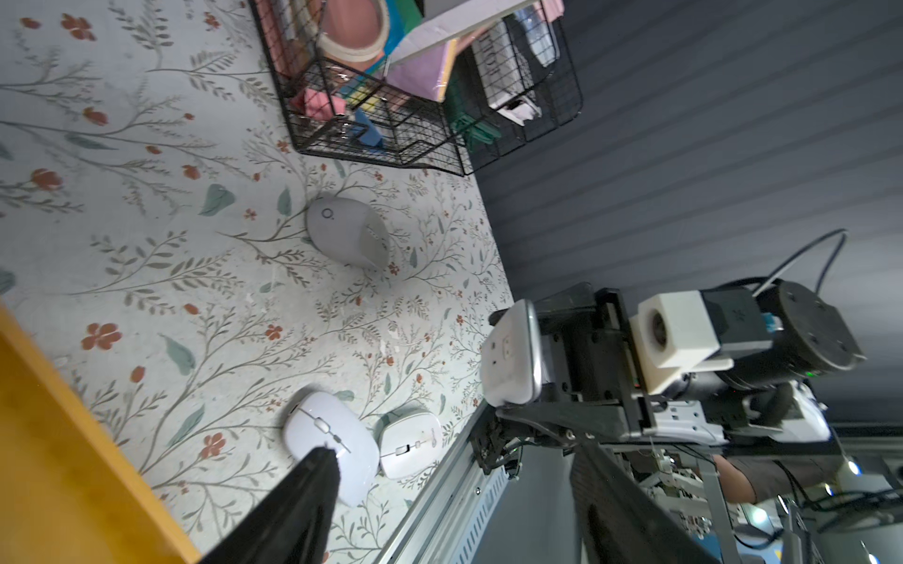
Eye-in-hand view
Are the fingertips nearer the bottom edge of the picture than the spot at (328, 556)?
No

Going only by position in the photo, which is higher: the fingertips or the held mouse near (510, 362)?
The held mouse near (510, 362)

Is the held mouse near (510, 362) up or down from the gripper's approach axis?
Down

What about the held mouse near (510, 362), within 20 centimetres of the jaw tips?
Yes

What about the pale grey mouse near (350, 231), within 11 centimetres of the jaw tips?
No

